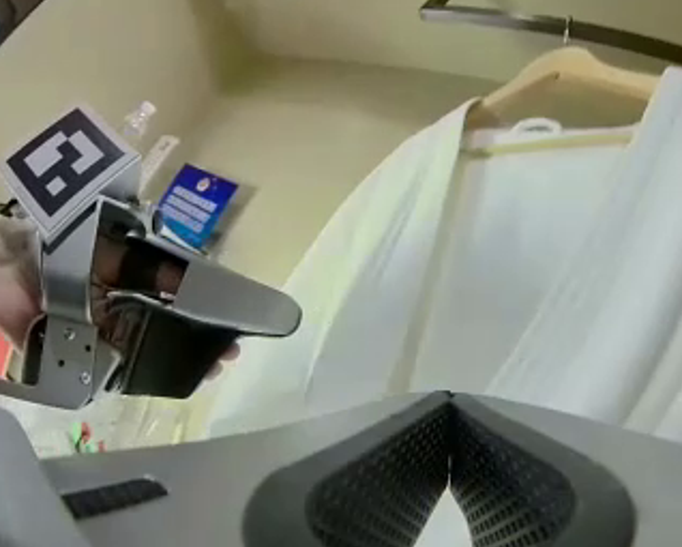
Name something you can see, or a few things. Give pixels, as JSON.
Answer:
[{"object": "hanger", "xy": [573, 67]}]

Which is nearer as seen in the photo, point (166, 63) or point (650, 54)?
point (650, 54)

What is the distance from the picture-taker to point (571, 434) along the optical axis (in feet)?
0.232

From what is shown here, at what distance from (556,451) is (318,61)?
41.91 inches

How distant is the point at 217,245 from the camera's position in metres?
0.747

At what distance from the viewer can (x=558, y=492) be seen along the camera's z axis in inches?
2.16

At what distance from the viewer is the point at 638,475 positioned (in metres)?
0.046

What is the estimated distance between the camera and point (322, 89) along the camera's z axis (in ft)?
2.669

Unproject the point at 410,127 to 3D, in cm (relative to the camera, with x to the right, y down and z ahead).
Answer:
(13.8, -31.4, 64.7)

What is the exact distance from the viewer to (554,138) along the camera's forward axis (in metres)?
0.233

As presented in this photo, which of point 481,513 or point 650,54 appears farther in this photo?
point 650,54

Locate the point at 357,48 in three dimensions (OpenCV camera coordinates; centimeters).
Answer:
(0.8, -59.5, 76.0)

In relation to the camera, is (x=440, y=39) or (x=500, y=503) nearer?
(x=500, y=503)

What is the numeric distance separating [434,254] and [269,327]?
15.1 centimetres

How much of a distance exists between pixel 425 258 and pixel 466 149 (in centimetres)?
13.4

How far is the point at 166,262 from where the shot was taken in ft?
0.566

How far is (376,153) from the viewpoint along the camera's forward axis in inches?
25.93

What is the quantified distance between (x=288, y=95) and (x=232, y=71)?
1.051 feet
